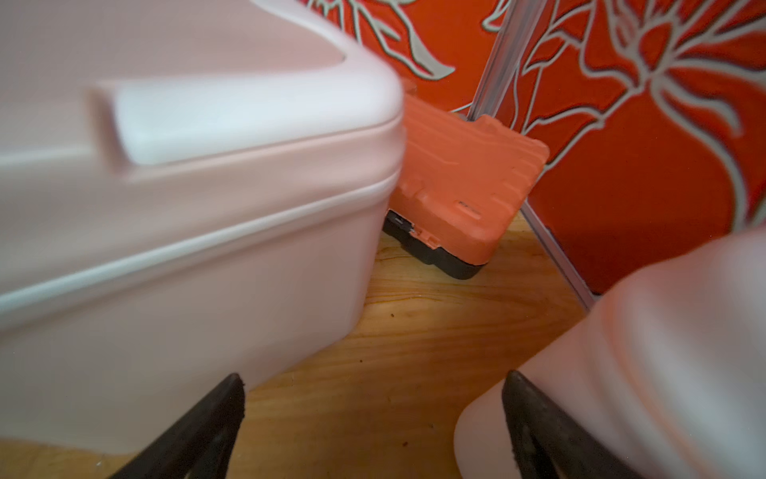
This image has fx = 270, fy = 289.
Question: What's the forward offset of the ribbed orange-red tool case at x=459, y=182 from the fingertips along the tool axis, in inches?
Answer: 6.3

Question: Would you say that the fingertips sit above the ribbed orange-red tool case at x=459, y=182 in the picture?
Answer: no

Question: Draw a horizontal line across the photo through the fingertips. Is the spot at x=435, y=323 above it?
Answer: yes

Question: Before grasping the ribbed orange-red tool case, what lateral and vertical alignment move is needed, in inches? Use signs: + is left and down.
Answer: (-2.7, -0.9)

